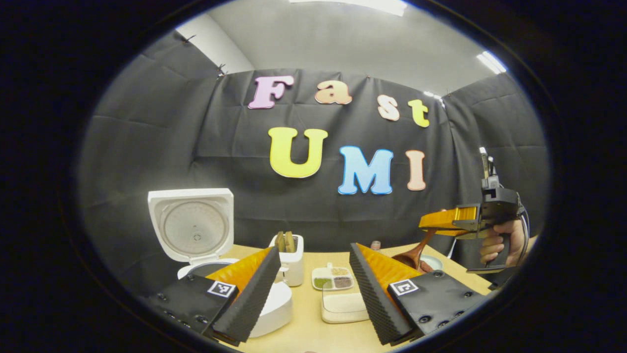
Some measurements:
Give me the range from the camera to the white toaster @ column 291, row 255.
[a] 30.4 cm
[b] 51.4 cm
b
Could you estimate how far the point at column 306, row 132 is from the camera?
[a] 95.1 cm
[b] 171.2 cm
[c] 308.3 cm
a
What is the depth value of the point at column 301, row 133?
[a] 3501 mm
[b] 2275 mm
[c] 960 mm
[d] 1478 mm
c
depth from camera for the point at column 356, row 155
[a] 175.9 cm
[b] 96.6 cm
b
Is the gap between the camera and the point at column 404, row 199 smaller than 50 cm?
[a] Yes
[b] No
b
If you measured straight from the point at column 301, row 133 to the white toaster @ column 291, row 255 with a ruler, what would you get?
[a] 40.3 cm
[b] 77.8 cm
b
